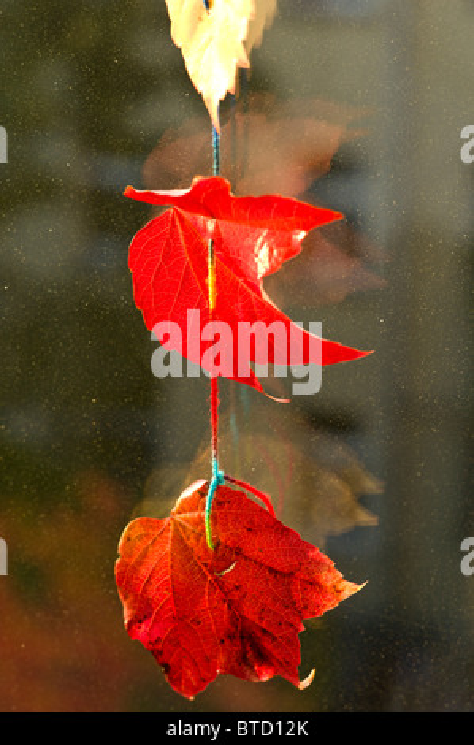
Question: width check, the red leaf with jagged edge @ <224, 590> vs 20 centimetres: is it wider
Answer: no

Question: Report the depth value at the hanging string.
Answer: 32.0 centimetres

